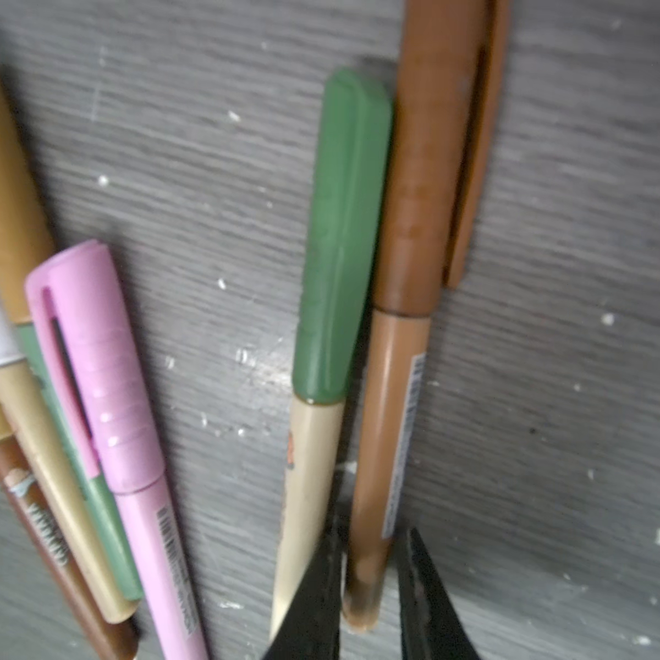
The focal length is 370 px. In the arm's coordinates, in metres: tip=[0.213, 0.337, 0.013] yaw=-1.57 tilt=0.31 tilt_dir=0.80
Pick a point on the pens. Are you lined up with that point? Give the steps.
Pens: pixel (386, 428)
Spot straight below the gripper: (382, 543)
Gap right in the picture: about 0.004 m
Gap up in the picture: about 0.037 m
Picture right, in the arm's axes = (cos(yaw), sin(yaw)) = (cos(-1.57), sin(-1.57)) = (0.001, -1.000)
Picture up, in the arm's axes = (-sin(yaw), cos(yaw)) = (1.000, 0.001)
Move = gap right * picture right + gap up * picture up = 0.004 * (0.001, -1.000) + 0.037 * (1.000, 0.001) = (0.037, -0.004) m
New position = tip + move = (0.213, 0.337) + (0.037, -0.004) = (0.250, 0.333) m
Length of the move = sqrt(0.037^2 + (-0.004)^2) = 0.037 m
Lined up (within 0.02 m)? 0.037 >= 0.02, so no
